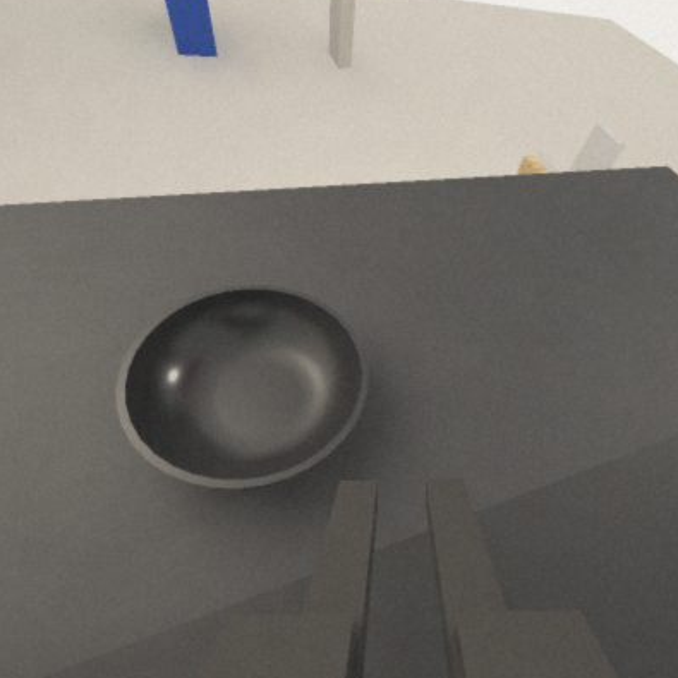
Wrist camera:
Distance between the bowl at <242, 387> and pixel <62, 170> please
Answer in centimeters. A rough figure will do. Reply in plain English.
194 cm or so.
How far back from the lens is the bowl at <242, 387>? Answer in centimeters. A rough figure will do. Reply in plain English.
19 cm or so.
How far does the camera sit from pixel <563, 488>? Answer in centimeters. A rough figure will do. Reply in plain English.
Pixel <563, 488> sits about 17 cm away.
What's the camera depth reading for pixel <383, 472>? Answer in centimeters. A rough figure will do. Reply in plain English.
I'd estimate 17 cm.
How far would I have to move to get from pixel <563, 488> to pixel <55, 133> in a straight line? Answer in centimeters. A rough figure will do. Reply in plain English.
Around 231 cm, point to point.
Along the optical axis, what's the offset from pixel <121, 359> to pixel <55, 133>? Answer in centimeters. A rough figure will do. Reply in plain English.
167 cm behind.
